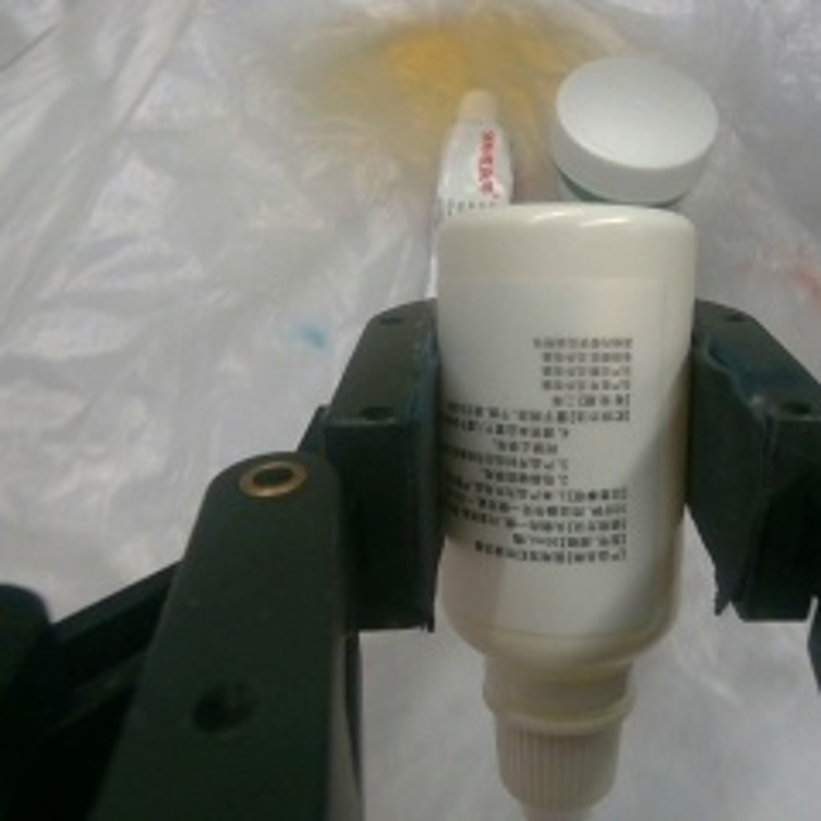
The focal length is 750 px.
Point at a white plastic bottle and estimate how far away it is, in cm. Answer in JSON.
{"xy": [562, 302], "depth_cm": 7.9}
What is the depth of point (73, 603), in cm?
16.5
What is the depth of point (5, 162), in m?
0.22
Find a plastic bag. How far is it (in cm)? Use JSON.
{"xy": [111, 186], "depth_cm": 21.7}
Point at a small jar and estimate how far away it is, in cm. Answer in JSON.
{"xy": [634, 124], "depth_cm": 17.9}
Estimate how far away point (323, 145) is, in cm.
23.2
